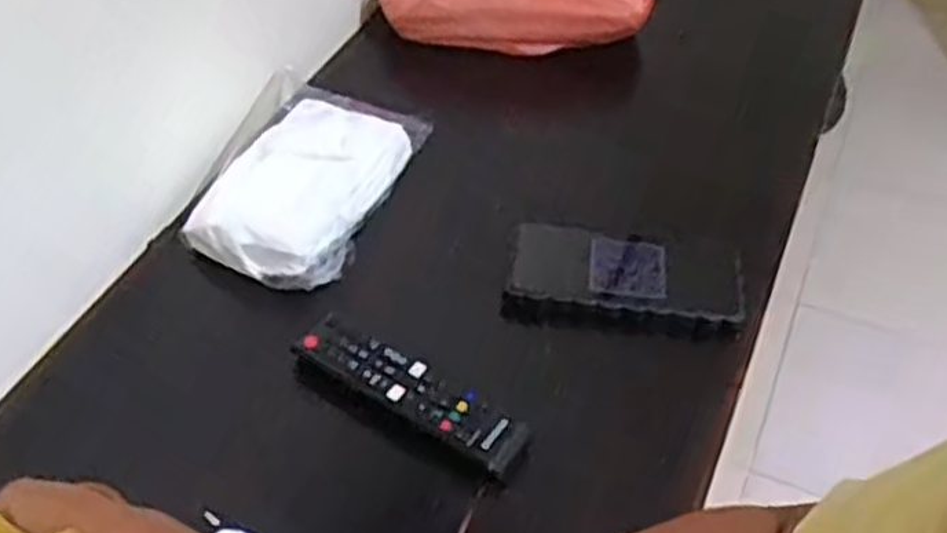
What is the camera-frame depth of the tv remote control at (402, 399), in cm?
63.4
